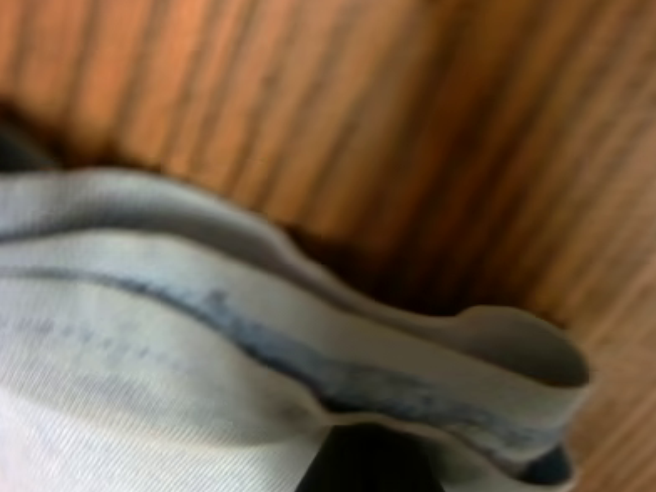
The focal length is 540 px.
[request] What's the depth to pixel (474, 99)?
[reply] 6.8 cm
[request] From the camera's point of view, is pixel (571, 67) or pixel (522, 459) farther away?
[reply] pixel (522, 459)
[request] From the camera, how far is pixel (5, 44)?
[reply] 8.2 cm
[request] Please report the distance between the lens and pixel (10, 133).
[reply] 8.8 cm
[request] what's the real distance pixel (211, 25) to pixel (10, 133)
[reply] 3.9 cm
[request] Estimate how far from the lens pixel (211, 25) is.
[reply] 7.3 cm
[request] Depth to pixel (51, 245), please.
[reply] 9.1 cm
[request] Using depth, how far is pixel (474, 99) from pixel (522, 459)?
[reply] 5.8 cm
